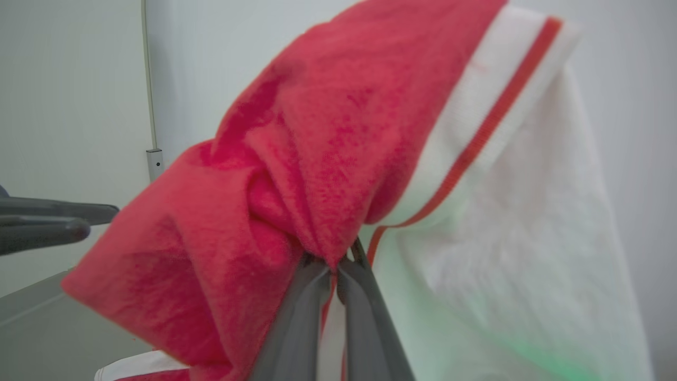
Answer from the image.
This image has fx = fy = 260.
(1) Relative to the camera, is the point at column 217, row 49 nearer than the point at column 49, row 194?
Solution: no
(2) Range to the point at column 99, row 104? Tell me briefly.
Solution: 62.4cm from the camera.
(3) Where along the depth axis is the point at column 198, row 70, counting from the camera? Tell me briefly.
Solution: Close to 83.1cm.
